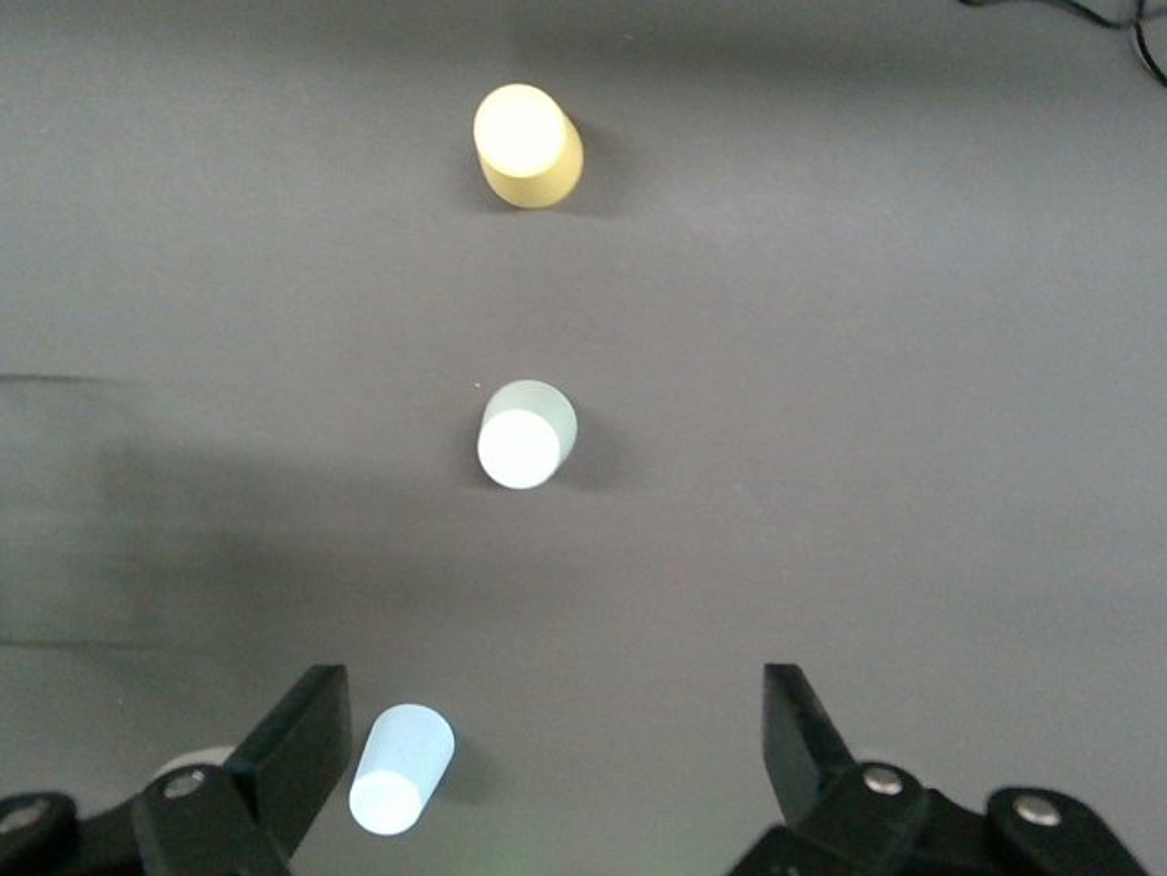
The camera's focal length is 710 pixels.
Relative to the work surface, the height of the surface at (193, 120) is 0 millimetres.
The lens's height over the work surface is 565 millimetres.
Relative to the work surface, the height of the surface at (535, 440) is 92 millimetres.
